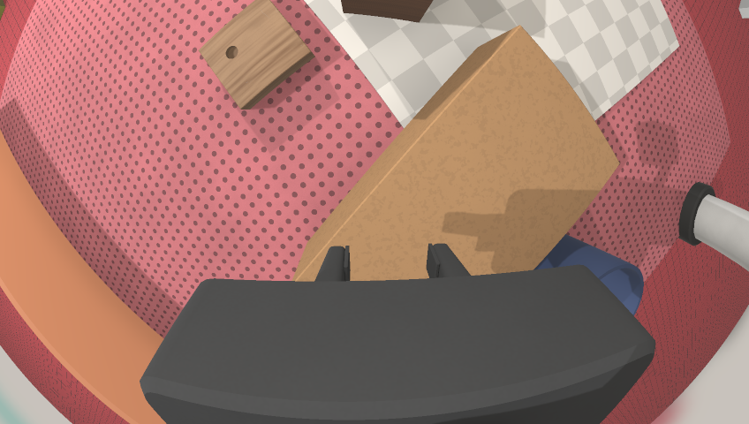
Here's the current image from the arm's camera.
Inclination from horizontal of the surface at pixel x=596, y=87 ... 0 deg
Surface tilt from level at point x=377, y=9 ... 90 deg
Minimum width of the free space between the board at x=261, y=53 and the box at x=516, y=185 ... 3.4in
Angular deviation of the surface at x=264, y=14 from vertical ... 90 deg
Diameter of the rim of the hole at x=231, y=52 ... 0.4in
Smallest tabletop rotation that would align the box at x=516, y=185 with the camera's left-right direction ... 50 deg
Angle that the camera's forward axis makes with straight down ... 18 deg
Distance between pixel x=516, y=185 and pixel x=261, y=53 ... 7.5in
